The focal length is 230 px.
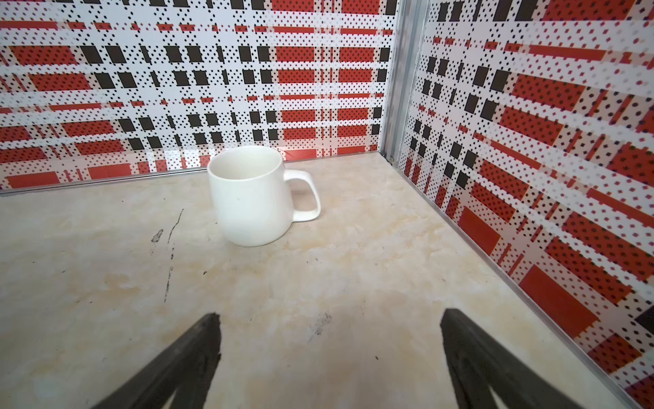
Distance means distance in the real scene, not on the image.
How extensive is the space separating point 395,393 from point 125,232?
0.347m

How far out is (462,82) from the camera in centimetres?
34.2

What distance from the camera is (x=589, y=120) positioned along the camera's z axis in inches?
8.42

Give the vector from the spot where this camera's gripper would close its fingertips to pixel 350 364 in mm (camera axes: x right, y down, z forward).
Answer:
(16, 73, 89)

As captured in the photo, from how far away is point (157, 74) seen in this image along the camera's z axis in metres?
0.376

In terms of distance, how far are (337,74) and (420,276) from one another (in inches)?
14.54

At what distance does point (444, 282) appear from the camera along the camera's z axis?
0.244 meters

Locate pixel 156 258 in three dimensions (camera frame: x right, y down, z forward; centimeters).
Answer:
(-20.0, 6.3, 26.1)

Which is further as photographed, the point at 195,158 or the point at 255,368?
the point at 195,158

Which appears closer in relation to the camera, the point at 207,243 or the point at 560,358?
the point at 560,358

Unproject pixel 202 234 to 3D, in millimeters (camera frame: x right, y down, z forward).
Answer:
(-164, 42, 292)

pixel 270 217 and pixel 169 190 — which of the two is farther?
pixel 169 190

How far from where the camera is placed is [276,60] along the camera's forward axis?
16.05 inches

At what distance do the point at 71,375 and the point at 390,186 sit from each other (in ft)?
1.295

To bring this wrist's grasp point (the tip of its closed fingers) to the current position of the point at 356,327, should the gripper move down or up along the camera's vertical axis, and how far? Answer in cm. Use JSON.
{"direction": "down", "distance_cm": 5.8}

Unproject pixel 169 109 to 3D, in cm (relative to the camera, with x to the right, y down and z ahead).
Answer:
(-28.9, -15.1, 40.8)

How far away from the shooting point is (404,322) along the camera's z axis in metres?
0.210

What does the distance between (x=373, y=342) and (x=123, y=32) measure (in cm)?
50.8

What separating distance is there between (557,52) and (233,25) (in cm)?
42.6

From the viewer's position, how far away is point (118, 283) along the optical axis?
236mm

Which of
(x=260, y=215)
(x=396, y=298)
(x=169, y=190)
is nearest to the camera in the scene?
(x=396, y=298)

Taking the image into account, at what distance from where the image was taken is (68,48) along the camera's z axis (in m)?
0.331

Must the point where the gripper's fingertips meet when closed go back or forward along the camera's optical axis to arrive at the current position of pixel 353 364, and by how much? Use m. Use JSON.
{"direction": "forward", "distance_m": 0.090}

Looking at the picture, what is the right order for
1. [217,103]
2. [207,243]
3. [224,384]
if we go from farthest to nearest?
[217,103] → [207,243] → [224,384]

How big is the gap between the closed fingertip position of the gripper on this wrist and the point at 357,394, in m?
0.114

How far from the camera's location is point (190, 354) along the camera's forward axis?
0.084m

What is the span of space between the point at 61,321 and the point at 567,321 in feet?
1.665
